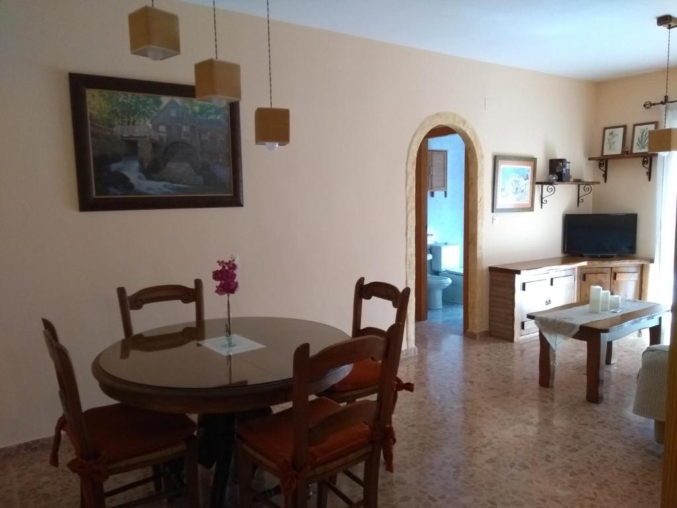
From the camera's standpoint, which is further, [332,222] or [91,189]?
[332,222]

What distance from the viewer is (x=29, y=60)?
2.74 m

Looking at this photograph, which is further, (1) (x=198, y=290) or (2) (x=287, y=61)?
(2) (x=287, y=61)

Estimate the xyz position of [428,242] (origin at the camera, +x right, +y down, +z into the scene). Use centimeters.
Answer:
(120, -16, 682)

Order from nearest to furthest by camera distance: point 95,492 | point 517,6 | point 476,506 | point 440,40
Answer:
1. point 95,492
2. point 476,506
3. point 517,6
4. point 440,40

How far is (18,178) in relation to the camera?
9.03 feet

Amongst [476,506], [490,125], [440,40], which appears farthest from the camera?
[490,125]

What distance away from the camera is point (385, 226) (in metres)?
4.26

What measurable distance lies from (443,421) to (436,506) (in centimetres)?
89

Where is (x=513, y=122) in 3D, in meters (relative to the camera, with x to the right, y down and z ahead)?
(1.76, -1.33, 5.10)

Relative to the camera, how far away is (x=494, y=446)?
113 inches

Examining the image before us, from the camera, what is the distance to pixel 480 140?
15.9 ft

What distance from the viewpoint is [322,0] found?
3189 millimetres

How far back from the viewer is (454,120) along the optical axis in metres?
4.61

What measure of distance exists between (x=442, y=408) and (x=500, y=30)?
2.83 m

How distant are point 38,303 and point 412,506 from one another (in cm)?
227

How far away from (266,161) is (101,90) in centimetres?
110

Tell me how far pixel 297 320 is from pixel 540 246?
367 centimetres

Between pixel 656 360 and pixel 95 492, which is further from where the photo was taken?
pixel 656 360

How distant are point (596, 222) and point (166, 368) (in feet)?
16.7

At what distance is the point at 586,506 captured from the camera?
2.32m

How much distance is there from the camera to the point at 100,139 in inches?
115

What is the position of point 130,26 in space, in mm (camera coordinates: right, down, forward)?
(-795, -870, 1938)
